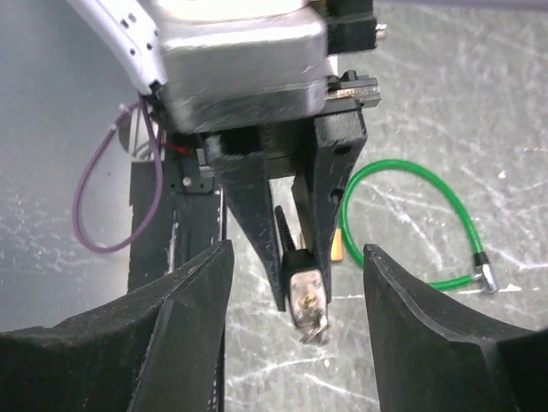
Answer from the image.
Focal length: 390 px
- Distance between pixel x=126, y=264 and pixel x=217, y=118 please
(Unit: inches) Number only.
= 18.8
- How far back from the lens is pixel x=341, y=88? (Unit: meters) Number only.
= 0.159
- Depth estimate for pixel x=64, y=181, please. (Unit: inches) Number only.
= 22.2
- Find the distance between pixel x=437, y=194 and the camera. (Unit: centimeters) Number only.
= 57.4
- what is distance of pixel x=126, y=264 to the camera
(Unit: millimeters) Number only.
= 536
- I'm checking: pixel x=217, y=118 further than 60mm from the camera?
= Yes
